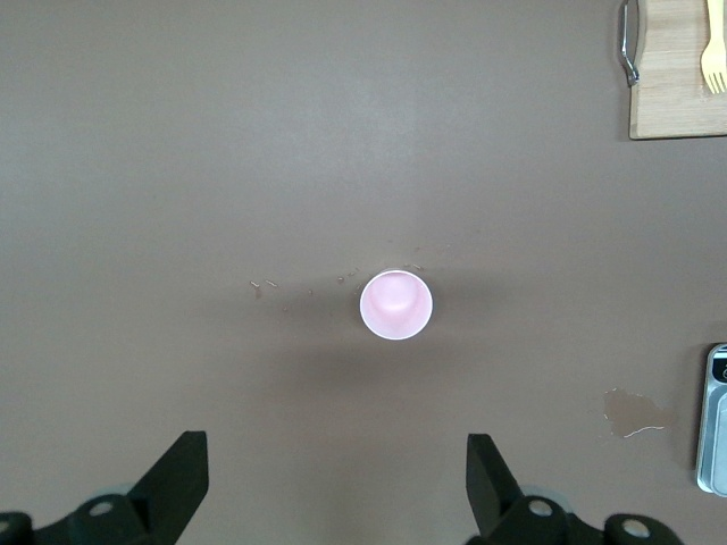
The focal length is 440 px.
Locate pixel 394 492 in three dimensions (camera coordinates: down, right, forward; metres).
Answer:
(0.292, 0.038, 0.596)

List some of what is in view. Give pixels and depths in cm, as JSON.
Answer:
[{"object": "pink cup", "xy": [397, 305], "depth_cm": 52.8}]

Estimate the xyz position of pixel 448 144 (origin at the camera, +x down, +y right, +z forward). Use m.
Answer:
(-0.156, 0.095, 0.517)

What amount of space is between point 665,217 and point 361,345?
1.320 feet

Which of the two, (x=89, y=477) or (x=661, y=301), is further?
(x=89, y=477)

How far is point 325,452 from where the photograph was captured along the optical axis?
58.6cm

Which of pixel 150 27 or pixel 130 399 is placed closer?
pixel 150 27

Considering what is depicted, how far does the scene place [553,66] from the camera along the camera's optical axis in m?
0.50

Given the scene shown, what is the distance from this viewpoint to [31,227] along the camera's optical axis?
0.54 meters

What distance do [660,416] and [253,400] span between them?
1.754 ft

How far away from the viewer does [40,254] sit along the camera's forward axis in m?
0.54

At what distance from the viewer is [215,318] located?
21.85 inches

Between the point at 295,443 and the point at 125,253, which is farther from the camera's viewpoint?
the point at 295,443

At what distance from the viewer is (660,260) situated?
21.19 inches

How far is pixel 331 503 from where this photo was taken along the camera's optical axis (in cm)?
60.0

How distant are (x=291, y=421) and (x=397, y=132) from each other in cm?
39.0

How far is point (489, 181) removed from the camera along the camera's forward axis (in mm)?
524

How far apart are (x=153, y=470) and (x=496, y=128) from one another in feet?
1.64
